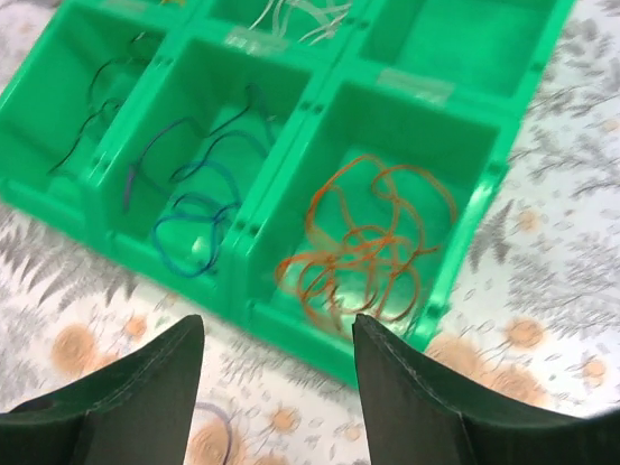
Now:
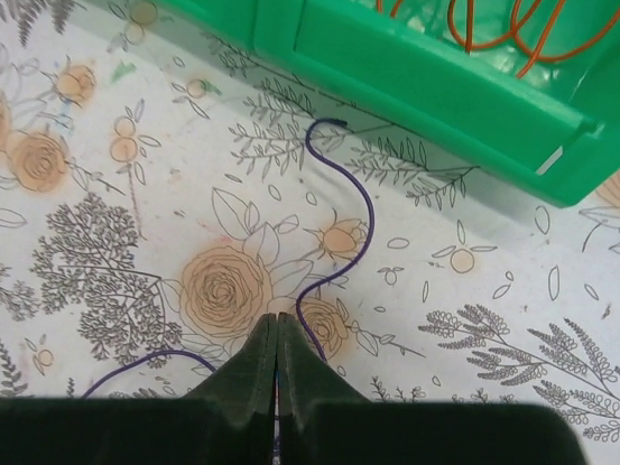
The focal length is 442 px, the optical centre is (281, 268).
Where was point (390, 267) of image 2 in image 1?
[311, 437]
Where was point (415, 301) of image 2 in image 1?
[325, 459]
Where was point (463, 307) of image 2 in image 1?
[353, 462]
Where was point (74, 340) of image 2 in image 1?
out of view
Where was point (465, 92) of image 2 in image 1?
[328, 352]
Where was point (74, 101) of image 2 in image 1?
[134, 337]
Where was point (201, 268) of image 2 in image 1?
[202, 438]
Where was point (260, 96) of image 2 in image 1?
[237, 337]
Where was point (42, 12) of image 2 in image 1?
[119, 288]
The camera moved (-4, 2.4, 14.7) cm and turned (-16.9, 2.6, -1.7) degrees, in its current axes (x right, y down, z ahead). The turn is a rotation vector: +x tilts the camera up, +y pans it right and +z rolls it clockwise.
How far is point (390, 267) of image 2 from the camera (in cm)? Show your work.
Match in image 1: (311, 437)
Lens distortion: small
Without the rotation = (311, 437) rotated by (16.9, -2.6, 1.7) degrees = (287, 299)
Shift in x = 287 - 390 = -103 px
Pixels from centre = 287 - 281 = 6 px
Depth = (focal length × move right - pixels from centre × move ahead) / shift = (442 × (-4) - 6 × 14.7) / (-103) = (-1768 - 88.2) / (-103) = -1856.2 / (-103) = 18.0 cm
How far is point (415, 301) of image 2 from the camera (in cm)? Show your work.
Match in image 1: (325, 459)
Lens distortion: small
Without the rotation = (325, 459) rotated by (16.9, -2.6, 1.7) degrees = (299, 319)
Shift in x = 299 - 415 = -116 px
Pixels from centre = 299 - 281 = 18 px
Depth = (focal length × move right - pixels from centre × move ahead) / shift = (442 × (-4) - 18 × 14.7) / (-116) = (-1768 - 264.6) / (-116) = -2032.6 / (-116) = 17.5 cm
